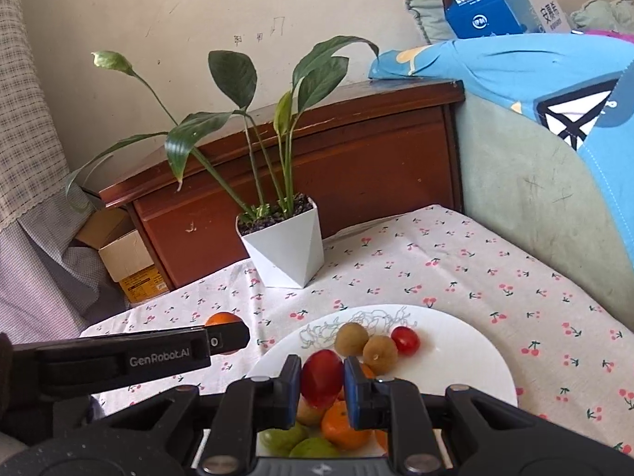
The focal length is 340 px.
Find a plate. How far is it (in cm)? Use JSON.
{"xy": [456, 361], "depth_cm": 23.5}
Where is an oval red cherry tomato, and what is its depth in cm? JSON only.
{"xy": [322, 379], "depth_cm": 12.9}
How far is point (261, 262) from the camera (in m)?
0.373
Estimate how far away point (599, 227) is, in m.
0.242
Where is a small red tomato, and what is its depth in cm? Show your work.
Location: (405, 340)
Edge pixels: (399, 326), (413, 354)
Span in pixels = √((413 − 399)² + (354 − 326)²) = 31 px
Real span ≈ 2.4 cm
Depth = focal length × real span / span in pixels = 340 × 2.4 / 31 = 26.3 cm
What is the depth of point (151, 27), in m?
0.557
